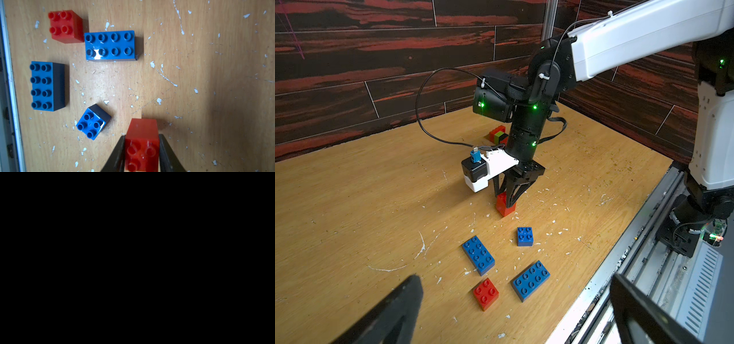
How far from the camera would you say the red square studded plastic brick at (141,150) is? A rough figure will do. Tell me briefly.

0.08 m.

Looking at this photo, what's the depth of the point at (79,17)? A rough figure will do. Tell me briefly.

It's roughly 0.13 m from the lens.

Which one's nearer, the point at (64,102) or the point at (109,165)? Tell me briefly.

The point at (109,165) is closer to the camera.

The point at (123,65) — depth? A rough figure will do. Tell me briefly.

Roughly 0.14 m.

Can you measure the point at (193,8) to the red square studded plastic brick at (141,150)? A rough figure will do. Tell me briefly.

Somewhere around 0.16 m.

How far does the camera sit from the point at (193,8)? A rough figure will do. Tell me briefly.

Estimated at 0.12 m.

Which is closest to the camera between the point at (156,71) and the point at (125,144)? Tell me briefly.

Going with the point at (125,144).

